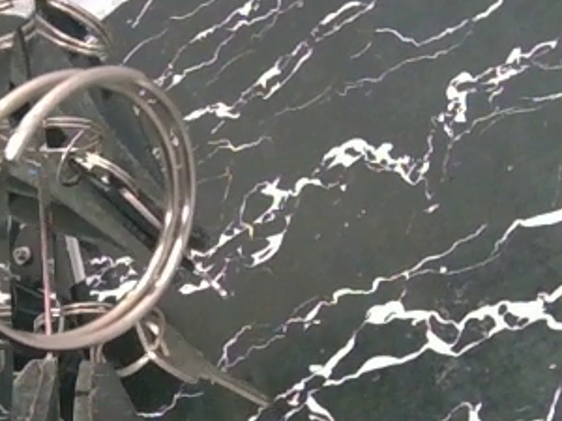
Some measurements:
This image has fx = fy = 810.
Find the distance between the spot at pixel (x=458, y=62) and the camera. (Unit: cm)
=> 50.8 centimetres
Which of these two is further from the camera: the spot at pixel (x=435, y=217), the spot at pixel (x=120, y=38)?
=> The spot at pixel (x=120, y=38)
Depth estimate for the spot at pixel (x=521, y=292), please. (Unit: cm)
=> 43.9 centimetres
What's the depth of the spot at pixel (x=229, y=304) in this frame in cm?
=> 51.3 centimetres
Given the spot at pixel (x=534, y=19) and the spot at pixel (x=135, y=217), return the one farther from the camera.
=> The spot at pixel (x=534, y=19)
how far away is the spot at pixel (x=120, y=38) from the spot at pixel (x=435, y=217)
(Unit: cm)
=> 31.7 centimetres
